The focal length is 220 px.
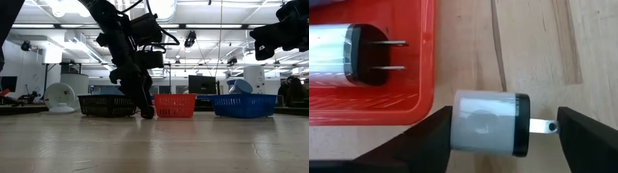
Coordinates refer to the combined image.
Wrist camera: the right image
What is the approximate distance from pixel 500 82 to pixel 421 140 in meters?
0.07

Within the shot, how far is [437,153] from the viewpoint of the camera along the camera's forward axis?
0.08m

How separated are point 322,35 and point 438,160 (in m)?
0.08

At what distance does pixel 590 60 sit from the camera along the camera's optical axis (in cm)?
12.2

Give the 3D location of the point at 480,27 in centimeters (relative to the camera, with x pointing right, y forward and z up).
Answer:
(1.0, 13.3, 3.6)

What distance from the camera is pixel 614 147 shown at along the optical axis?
6.2cm

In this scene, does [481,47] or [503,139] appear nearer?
[503,139]

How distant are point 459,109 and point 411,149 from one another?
0.03 m

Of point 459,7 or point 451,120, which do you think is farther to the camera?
point 459,7

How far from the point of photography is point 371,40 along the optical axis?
0.12 meters

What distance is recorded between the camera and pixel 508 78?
12.8 cm

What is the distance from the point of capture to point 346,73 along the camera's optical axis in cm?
10.8

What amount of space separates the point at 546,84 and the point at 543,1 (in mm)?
51

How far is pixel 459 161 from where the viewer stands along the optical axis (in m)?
0.13

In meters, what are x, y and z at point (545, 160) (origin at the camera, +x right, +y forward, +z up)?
(0.046, 0.122, -0.042)

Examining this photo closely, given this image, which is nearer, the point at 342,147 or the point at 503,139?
the point at 503,139

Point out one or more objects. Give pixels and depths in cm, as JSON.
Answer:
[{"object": "white-and-black plug adapter", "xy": [327, 54], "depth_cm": 10.8}]

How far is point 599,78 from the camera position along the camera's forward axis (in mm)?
120
